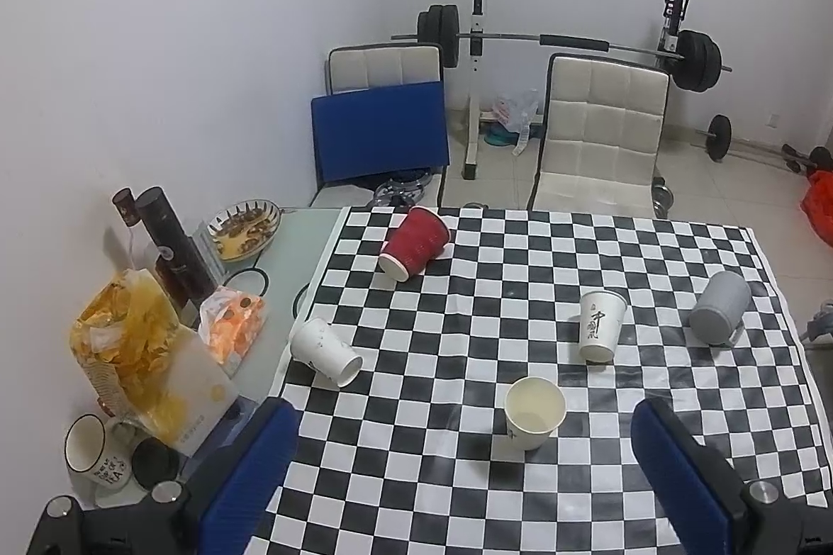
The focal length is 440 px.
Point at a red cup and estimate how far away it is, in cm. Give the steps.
Location: (416, 242)
Endpoints: (386, 273), (439, 217)
Apparent span = √((439 − 386)² + (273 − 217)²) = 77 px
True span ≈ 13.0 cm
Distance = focal length × true span ÷ apparent span = 440 × 13.0 ÷ 77 = 74.3 cm
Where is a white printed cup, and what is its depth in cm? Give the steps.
Location: (600, 325)
Endpoints: (591, 364), (606, 291)
Apparent span = √((606 − 591)² + (364 − 291)²) = 75 px
True span ≈ 11.1 cm
Distance = focal length × true span ÷ apparent span = 440 × 11.1 ÷ 75 = 65.1 cm
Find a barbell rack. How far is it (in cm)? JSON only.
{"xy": [566, 40], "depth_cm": 186.8}
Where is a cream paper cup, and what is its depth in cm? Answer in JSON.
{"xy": [534, 412], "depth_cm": 49.6}
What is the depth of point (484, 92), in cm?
238.8
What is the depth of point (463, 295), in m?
0.721
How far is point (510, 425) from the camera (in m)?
0.486
